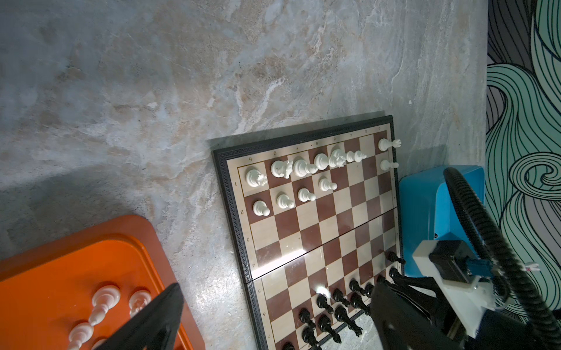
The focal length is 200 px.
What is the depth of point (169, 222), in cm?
20.3
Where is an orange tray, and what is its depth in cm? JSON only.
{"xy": [51, 278], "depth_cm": 16.3}
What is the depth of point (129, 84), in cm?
17.9
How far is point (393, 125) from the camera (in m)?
0.324
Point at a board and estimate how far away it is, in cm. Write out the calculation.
Position in the image: (322, 243)
Opposite edges: (302, 133), (341, 328)
Size in the image = sqrt((341 - 302)^2 + (328 - 133)^2) = 199 px
True size ≈ 28.5 cm
Distance = focal length * true size / size in the image = 200 * 28.5 / 199 = 28.6 cm
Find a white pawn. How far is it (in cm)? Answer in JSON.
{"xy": [384, 143], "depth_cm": 30.4}
